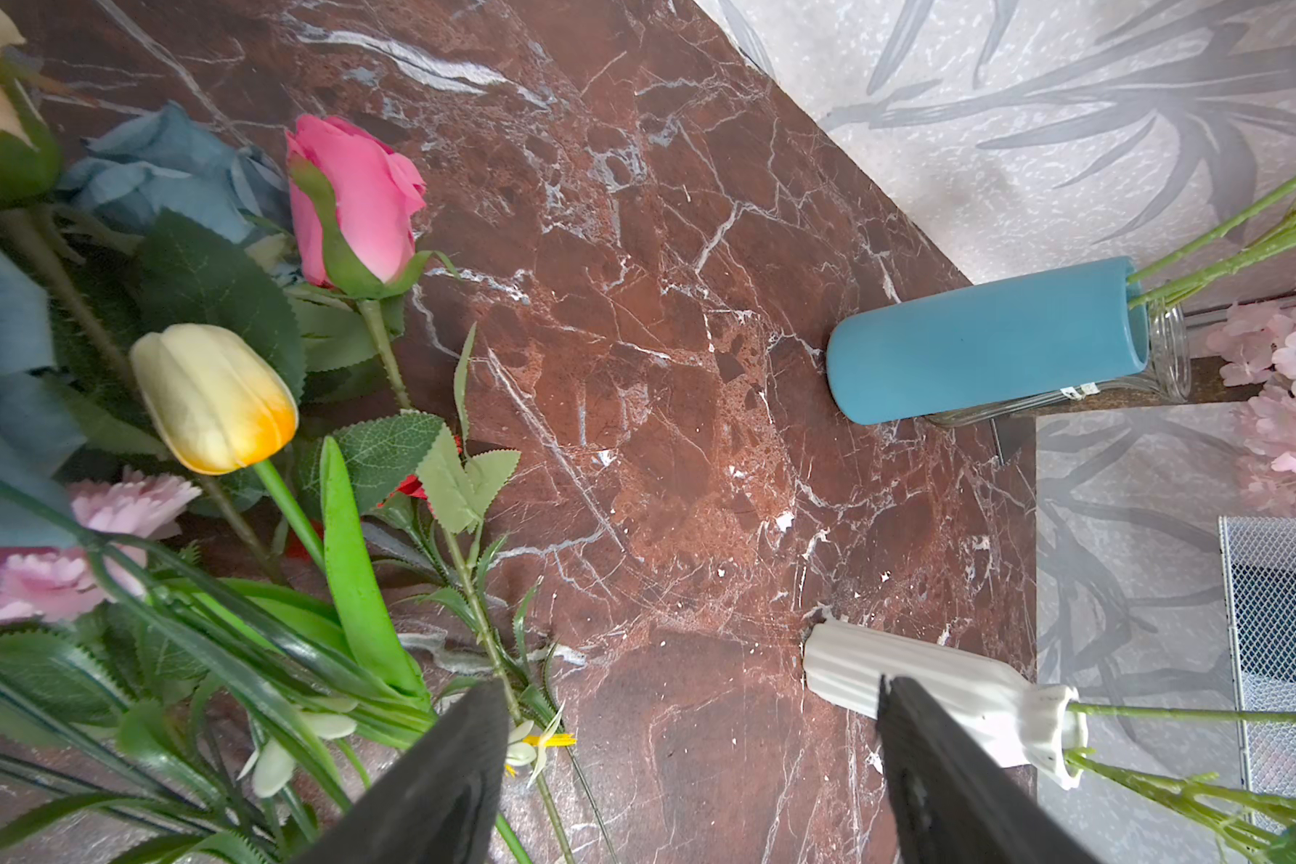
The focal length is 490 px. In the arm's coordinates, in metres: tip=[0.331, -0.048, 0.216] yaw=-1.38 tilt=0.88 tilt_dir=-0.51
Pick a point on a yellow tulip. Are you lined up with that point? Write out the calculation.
Yellow tulip: pixel (220, 404)
Where the gripper would land, going straight down: (472, 596)
Gap right in the image ≈ -0.087 m
Gap up in the image ≈ 0.066 m
Image right, in the arm's axes = (cos(yaw), sin(yaw)) = (cos(-1.38), sin(-1.38)) = (0.190, -0.982)
Image up, in the arm's axes = (-sin(yaw), cos(yaw)) = (0.982, 0.190)
Move = gap right × image right + gap up × image up = -0.087 × (0.190, -0.982) + 0.066 × (0.982, 0.190) = (0.048, 0.098) m
Target = tip + move = (0.331, -0.048) + (0.048, 0.098) = (0.379, 0.050) m
Distance to move = √(0.048² + 0.098²) = 0.109 m
Lined up (within 0.02 m)? 0.109 ≥ 0.02, so no
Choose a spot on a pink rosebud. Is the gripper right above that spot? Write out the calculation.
Pink rosebud: pixel (375, 178)
Where the gripper would land, going straight down: (472, 596)
Gap right in the image ≈ -0.055 m
Gap up in the image ≈ 0.147 m
Image right, in the arm's axes = (cos(yaw), sin(yaw)) = (cos(-1.38), sin(-1.38)) = (0.190, -0.982)
Image up, in the arm's axes = (-sin(yaw), cos(yaw)) = (0.982, 0.190)
Move = gap right × image right + gap up × image up = -0.055 × (0.190, -0.982) + 0.147 × (0.982, 0.190) = (0.134, 0.082) m
Target = tip + move = (0.331, -0.048) + (0.134, 0.082) = (0.465, 0.034) m
Distance to move = √(0.134² + 0.082²) = 0.157 m
Lined up (within 0.02 m)? 0.157 ≥ 0.02, so no
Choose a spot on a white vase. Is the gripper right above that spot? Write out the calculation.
White vase: pixel (1013, 716)
Where the gripper would land, going straight down: (472, 596)
Gap right in the image ≈ 0.291 m
Gap up in the image ≈ -0.082 m
Image right, in the arm's axes = (cos(yaw), sin(yaw)) = (cos(-1.38), sin(-1.38)) = (0.190, -0.982)
Image up, in the arm's axes = (-sin(yaw), cos(yaw)) = (0.982, 0.190)
Move = gap right × image right + gap up × image up = 0.291 × (0.190, -0.982) + (-0.082) × (0.982, 0.190) = (-0.025, -0.301) m
Target = tip + move = (0.331, -0.048) + (-0.025, -0.301) = (0.306, -0.349) m
Distance to move = √((-0.025)² + (-0.301)²) = 0.302 m
Lined up (within 0.02 m)? 0.302 ≥ 0.02, so no
